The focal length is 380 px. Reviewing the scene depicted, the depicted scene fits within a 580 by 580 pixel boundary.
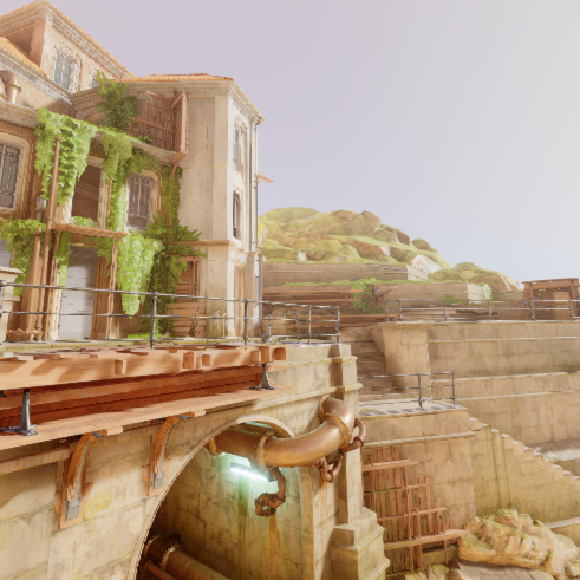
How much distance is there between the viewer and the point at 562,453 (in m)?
14.8

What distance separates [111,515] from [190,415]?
5.44 ft

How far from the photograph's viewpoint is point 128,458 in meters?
5.48

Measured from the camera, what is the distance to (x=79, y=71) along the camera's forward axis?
20.7 meters

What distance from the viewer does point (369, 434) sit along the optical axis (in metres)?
10.3

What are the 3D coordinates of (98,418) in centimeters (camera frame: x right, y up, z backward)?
(-229, -152, -469)

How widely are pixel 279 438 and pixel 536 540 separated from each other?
8399 mm

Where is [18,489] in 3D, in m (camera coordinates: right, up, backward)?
(-2.96, -2.15, -4.34)

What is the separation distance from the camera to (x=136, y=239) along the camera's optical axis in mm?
16939

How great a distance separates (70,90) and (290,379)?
70.9 ft

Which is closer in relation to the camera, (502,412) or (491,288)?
(502,412)

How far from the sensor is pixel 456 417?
1107 centimetres

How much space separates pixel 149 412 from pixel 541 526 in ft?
38.7

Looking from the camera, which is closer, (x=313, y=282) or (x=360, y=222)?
(x=313, y=282)

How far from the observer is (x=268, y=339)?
13.7 m

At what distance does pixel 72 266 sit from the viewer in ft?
51.4

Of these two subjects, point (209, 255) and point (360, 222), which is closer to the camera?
point (209, 255)

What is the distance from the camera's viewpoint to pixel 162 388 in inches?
225

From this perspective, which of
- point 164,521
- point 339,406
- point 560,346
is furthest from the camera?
point 560,346

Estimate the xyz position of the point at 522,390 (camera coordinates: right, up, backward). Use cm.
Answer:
(910, -388, -1499)

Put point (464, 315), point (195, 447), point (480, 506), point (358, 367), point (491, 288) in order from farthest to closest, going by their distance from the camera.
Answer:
point (491, 288) > point (464, 315) > point (358, 367) > point (480, 506) > point (195, 447)

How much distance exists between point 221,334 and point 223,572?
8.79 m

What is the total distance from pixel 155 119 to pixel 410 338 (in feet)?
51.1
